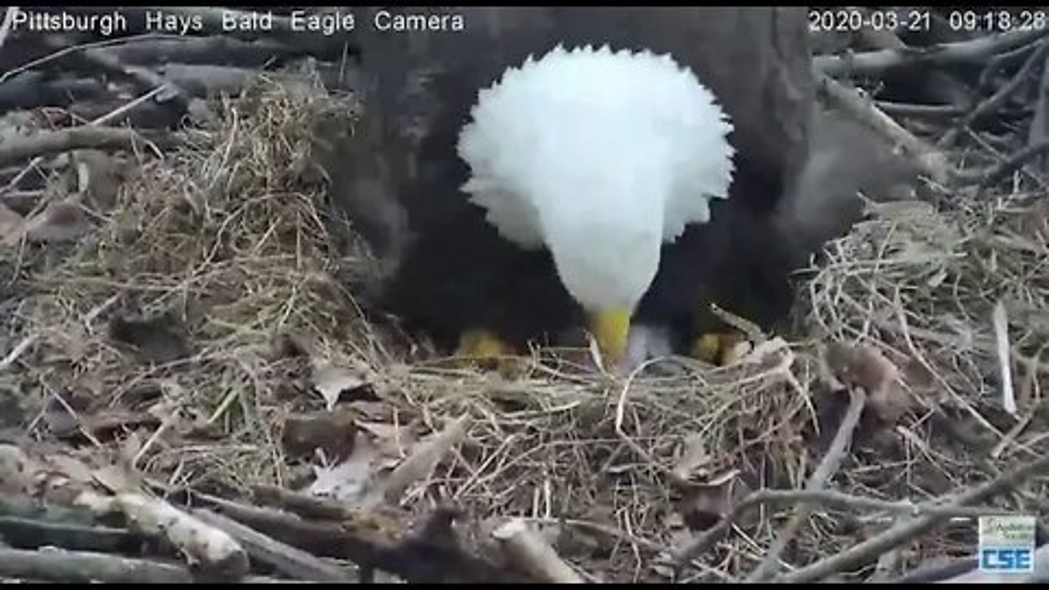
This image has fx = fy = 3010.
Please give distance of the stick at <816, 484> from the twig at <824, 503>. (Unit: cm) Don't use digits. Answer: five centimetres
Find the distance between the bald eagle and the camera. (Unit: cm) Don't use digits. Answer: two hundred twenty-two centimetres
what is distance of the twig at <824, 503> to the camera
(Unit: cm) Don't use digits. Answer: two hundred seventeen centimetres
Between the spot at pixel <1021, 243> and the spot at pixel <46, 44>, what's the distance (cm)? Don't use digits. Answer: eighty-three centimetres
What's the range from the camera to the spot at pixel <1021, 243> (cm)? Don't use digits. Answer: two hundred fifty-one centimetres
